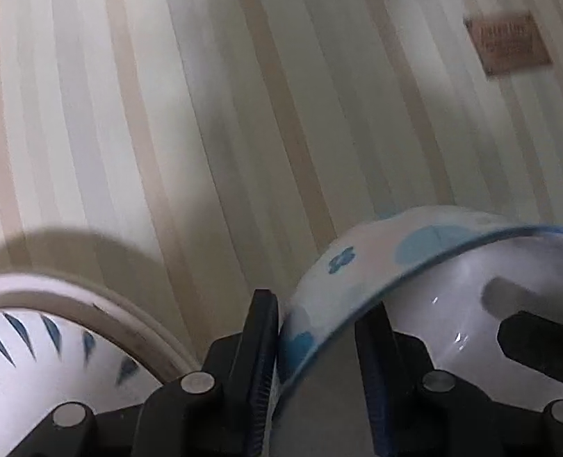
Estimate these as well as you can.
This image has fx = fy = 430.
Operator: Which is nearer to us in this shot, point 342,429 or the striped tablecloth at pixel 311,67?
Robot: point 342,429
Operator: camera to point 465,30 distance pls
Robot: 244 millimeters
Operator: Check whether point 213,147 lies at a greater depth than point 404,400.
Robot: yes
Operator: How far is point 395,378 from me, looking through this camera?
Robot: 80 millimeters
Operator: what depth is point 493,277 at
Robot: 131 millimeters
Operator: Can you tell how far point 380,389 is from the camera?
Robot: 79 millimeters
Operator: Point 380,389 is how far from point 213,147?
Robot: 174 millimeters
